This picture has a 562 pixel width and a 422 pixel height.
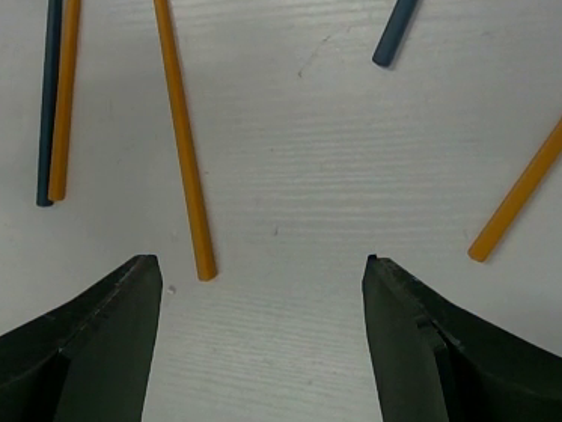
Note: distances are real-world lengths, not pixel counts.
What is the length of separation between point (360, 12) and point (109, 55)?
12.7cm

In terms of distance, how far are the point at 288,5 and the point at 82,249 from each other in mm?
163

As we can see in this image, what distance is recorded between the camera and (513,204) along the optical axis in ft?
0.719

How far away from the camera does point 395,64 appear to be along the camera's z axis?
231 millimetres

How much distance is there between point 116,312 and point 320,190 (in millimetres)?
152

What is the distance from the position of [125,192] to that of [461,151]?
0.160 meters

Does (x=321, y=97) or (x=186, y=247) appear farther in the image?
(x=186, y=247)

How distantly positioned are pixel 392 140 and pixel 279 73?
56 millimetres

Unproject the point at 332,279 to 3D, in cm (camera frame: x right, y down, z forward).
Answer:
(2.1, 2.9, 25.3)

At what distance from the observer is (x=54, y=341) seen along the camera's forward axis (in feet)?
0.291

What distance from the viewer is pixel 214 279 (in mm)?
277

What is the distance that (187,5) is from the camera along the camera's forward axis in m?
0.265

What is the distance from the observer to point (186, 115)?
0.271 m

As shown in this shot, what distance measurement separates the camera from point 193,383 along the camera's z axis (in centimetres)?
28.9

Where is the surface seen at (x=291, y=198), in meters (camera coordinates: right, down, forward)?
(0.004, -0.006, 0.256)

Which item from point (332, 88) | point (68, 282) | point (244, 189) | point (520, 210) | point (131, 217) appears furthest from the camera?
point (68, 282)

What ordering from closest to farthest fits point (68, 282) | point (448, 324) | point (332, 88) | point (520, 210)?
point (448, 324) → point (520, 210) → point (332, 88) → point (68, 282)

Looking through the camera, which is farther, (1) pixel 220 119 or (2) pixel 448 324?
(1) pixel 220 119

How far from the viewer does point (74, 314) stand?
3.96 inches

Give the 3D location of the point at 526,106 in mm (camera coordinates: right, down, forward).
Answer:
(88, -38, 214)

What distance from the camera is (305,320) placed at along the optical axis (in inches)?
10.26

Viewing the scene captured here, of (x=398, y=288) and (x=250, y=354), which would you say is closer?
(x=398, y=288)

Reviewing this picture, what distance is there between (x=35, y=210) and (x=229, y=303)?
0.125 metres
